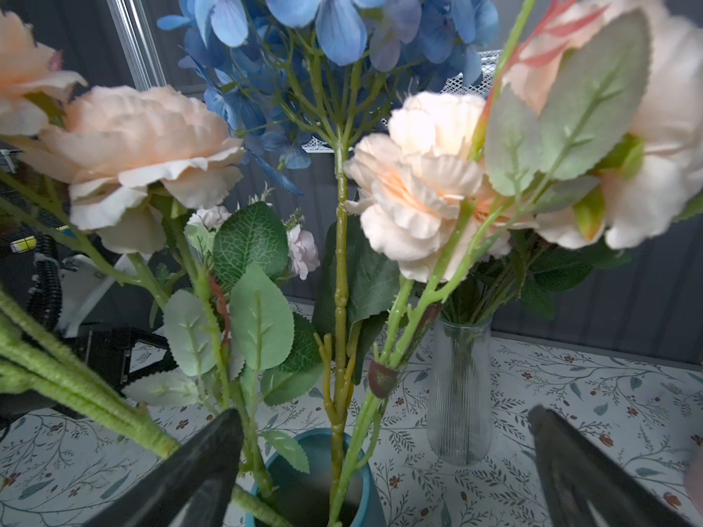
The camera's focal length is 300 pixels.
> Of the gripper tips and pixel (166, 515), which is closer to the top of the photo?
the gripper tips
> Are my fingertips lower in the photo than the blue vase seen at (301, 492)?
no
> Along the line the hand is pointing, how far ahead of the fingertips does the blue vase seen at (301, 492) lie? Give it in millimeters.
around 47 millimeters
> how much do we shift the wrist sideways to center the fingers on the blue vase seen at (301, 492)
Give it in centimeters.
6.1 centimeters left
